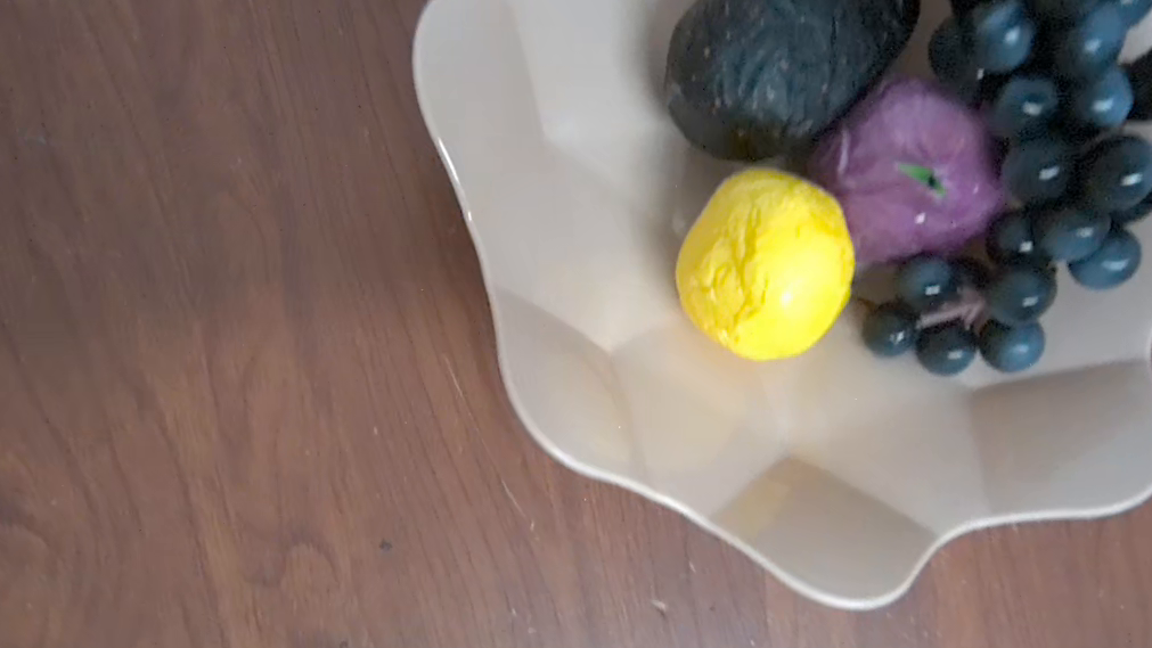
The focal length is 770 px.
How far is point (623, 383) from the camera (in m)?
0.239
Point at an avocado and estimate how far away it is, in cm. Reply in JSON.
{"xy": [798, 29], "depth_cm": 21.8}
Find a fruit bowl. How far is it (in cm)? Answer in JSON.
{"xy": [828, 456], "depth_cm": 25.5}
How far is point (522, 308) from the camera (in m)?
0.215
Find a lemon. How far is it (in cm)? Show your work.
Pixel: (768, 252)
Edge pixels: (698, 217), (840, 312)
Size in the image = √((840 - 698)² + (312 - 217)²) = 171 px
Physical size ≈ 5.0 cm
Depth = focal length · physical size / size in the image = 770 · 5.0 / 171 = 22.5 cm
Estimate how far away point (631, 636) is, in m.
0.264
